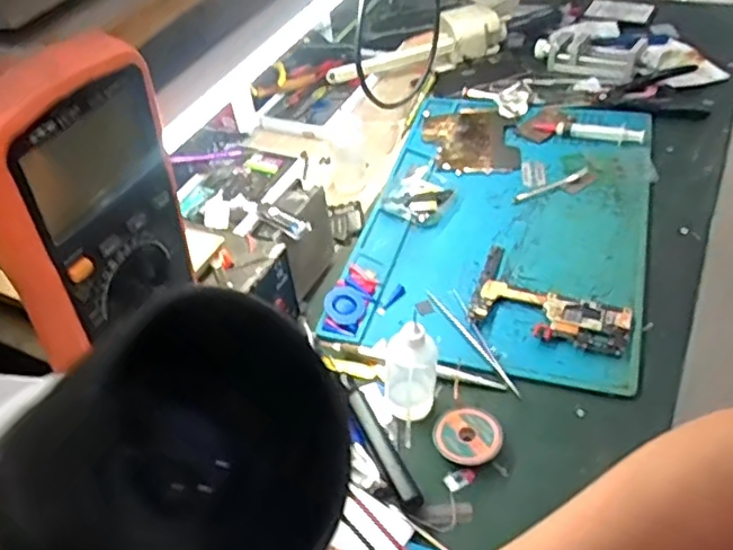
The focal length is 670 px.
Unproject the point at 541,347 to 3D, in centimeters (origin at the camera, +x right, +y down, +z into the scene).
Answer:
(13.3, 5.5, 52.4)

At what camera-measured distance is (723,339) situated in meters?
1.614

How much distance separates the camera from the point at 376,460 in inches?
18.19

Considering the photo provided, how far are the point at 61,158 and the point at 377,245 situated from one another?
15.34 inches

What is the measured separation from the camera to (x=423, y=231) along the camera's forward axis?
63.9cm

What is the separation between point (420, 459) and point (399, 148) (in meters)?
0.394

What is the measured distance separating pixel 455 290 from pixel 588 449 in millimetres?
172

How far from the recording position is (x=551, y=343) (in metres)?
0.526

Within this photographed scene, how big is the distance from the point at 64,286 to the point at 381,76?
0.655 metres

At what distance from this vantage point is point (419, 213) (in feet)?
2.117

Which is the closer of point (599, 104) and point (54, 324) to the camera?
point (54, 324)

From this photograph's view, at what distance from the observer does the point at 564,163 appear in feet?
2.294

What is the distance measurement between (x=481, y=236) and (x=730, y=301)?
1149mm

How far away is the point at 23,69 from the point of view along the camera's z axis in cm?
25.2

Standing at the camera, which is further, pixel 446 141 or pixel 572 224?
pixel 446 141

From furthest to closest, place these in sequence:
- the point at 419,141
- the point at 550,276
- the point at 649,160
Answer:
1. the point at 419,141
2. the point at 649,160
3. the point at 550,276

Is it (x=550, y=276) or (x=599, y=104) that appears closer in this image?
(x=550, y=276)

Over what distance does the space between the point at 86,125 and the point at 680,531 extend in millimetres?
338

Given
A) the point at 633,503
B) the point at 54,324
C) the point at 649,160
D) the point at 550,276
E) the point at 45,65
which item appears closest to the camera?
the point at 45,65

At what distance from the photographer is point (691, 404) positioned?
1.679 m

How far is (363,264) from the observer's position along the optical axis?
0.610 metres

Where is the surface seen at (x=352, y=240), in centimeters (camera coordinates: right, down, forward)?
(-1.3, -3.3, 64.5)

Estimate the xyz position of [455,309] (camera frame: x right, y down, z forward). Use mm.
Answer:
(73, 28, 562)
